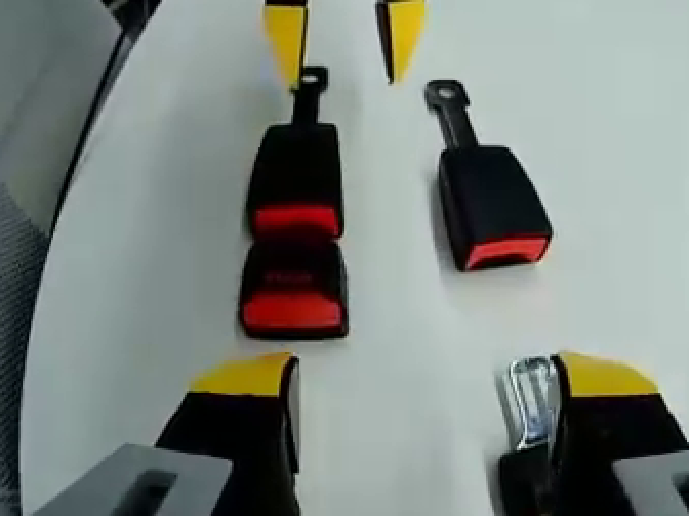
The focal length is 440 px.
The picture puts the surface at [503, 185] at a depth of 0.218 m.
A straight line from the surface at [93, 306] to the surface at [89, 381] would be 0.045 m long.
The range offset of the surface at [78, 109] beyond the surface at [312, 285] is 0.124 m.
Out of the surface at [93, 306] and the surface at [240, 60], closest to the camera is the surface at [93, 306].
